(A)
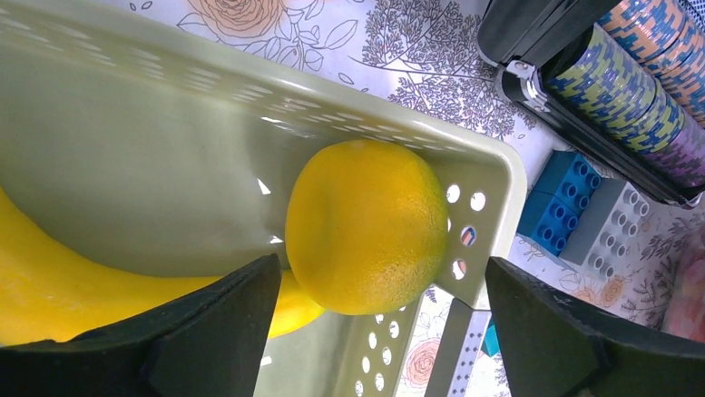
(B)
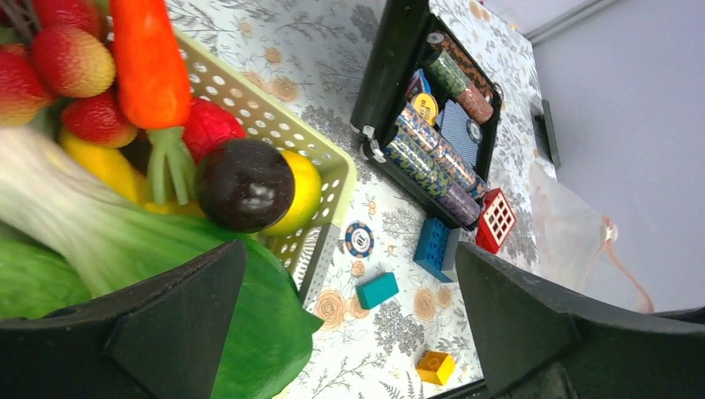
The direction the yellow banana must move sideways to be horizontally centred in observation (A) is right.
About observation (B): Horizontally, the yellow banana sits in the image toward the left.
